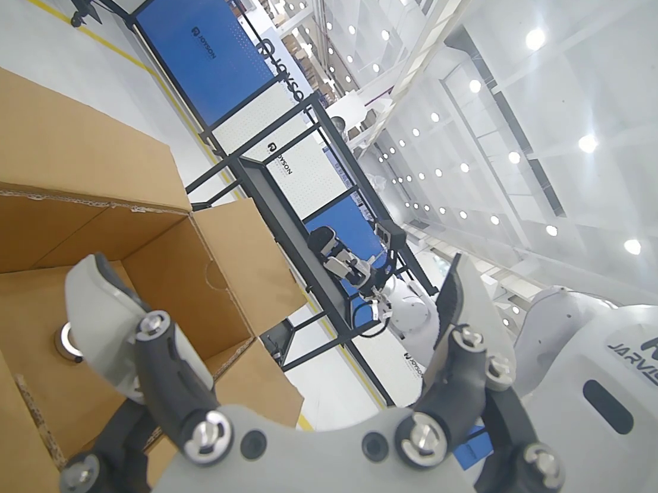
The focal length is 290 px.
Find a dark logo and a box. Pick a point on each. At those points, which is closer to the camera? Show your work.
Dark logo: pixel (197, 31), depth ≈ 280.3 cm
Box: pixel (54, 182), depth ≈ 24.4 cm
Depths: 24.4 < 280.3
Closer: box
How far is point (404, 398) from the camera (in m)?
3.325
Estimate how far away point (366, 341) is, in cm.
326.7
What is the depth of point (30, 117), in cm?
23.9
